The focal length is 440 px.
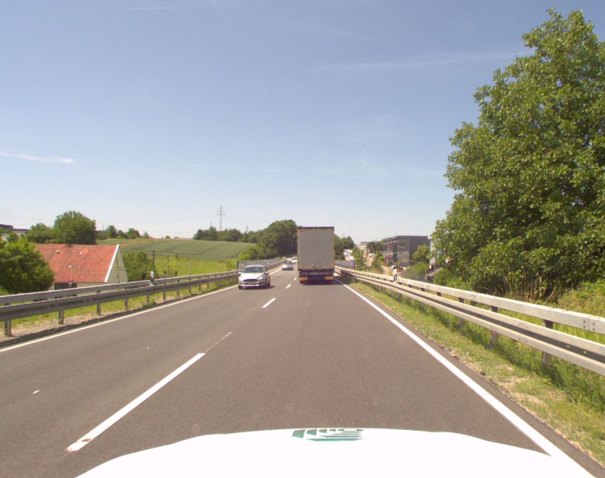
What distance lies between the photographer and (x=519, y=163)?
1574cm

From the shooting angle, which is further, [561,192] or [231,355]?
[561,192]

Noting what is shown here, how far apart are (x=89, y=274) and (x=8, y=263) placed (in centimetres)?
3378

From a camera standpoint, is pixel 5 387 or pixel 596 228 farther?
pixel 596 228

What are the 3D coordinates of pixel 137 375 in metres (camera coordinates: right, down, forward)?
(-2.28, 1.88, 6.11)

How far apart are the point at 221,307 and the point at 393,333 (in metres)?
8.17

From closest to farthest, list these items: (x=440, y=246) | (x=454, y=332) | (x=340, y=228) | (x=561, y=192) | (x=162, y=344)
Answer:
(x=162, y=344) → (x=454, y=332) → (x=561, y=192) → (x=440, y=246) → (x=340, y=228)

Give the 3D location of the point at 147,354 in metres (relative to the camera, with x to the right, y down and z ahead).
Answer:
(-2.69, 2.00, 7.70)

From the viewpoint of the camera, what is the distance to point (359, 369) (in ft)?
20.1

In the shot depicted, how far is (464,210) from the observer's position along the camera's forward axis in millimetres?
21672

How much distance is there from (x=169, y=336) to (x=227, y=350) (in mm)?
2254

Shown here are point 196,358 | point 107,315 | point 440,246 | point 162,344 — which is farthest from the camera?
point 440,246

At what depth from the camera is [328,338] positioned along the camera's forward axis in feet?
28.4

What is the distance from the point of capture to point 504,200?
16932 millimetres

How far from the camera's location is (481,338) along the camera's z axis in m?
8.23

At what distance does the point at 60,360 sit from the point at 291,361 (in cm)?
389

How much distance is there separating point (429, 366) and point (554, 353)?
180cm

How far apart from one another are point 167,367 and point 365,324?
537 cm

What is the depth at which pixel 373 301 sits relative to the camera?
55.4ft

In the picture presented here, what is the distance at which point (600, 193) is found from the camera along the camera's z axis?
49.2ft

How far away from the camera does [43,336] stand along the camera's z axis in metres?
10.1

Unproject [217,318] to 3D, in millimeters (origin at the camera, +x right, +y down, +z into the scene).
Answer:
(-2395, 2262, 12540)

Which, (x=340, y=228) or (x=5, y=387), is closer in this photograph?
(x=5, y=387)
